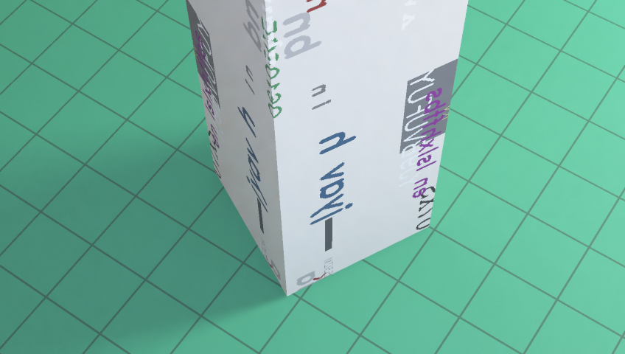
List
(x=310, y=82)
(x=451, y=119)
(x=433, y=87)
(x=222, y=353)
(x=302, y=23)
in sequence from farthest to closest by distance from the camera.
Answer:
(x=451, y=119) > (x=222, y=353) > (x=433, y=87) > (x=310, y=82) > (x=302, y=23)

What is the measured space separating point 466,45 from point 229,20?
0.661ft

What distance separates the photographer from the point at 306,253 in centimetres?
40.0

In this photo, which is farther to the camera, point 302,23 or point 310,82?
point 310,82

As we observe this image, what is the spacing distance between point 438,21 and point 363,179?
0.077 metres

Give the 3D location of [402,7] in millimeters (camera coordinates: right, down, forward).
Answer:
(26, -49, 303)

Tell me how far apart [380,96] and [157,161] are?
153 mm

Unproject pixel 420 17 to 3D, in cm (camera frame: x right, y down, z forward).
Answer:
(3.2, -4.8, 31.2)

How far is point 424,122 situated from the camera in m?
0.365

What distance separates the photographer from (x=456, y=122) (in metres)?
0.468

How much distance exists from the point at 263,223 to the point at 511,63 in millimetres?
155

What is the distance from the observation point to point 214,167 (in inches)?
17.72

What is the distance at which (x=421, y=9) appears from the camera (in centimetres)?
30.9

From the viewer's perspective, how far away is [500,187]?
1.475 feet

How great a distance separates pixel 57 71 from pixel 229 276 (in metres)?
0.136

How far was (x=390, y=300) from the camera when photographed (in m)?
0.422

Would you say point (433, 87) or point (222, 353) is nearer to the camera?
point (433, 87)

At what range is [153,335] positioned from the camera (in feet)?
1.362

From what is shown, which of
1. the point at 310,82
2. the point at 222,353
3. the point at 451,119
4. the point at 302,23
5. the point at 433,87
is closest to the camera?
the point at 302,23

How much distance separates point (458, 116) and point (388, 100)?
5.29 inches

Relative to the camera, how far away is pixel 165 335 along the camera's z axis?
415 millimetres

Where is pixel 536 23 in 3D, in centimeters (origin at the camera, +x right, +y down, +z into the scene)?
(10.6, -7.3, 49.7)
